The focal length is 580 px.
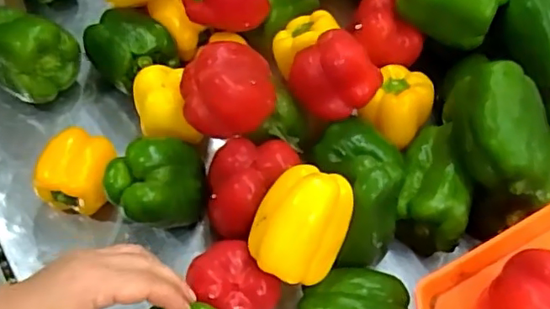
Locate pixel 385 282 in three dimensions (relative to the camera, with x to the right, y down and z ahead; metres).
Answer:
(0.098, 0.113, 0.515)

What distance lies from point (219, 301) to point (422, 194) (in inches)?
8.60

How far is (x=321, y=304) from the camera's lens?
0.498 meters

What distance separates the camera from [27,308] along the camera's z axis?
378 millimetres

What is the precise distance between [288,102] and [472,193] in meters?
0.202

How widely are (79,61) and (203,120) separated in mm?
201

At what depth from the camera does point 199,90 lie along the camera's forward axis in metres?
0.532

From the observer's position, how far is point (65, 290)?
15.01 inches

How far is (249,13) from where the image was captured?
62.1 centimetres

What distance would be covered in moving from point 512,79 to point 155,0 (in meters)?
0.392

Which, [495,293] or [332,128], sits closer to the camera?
[495,293]

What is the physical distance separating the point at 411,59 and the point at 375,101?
7.3 centimetres

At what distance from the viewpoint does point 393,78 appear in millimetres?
635

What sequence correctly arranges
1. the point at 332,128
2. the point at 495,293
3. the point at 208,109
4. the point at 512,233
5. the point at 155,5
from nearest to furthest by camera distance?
the point at 495,293 < the point at 512,233 < the point at 208,109 < the point at 332,128 < the point at 155,5

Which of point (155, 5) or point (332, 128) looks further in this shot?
point (155, 5)

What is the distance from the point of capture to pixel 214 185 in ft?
1.782

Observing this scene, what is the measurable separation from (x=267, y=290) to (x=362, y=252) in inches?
3.72

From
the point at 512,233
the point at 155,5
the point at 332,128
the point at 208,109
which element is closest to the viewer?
the point at 512,233

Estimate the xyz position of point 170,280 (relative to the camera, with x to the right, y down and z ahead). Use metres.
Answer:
(-0.075, 0.091, 0.419)

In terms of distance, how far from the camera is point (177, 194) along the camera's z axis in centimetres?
55.1

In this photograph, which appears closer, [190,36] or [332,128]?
[332,128]

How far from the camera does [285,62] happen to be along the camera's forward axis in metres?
0.648

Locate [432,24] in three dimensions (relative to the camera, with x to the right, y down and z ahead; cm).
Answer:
(16.0, -13.1, 59.0)
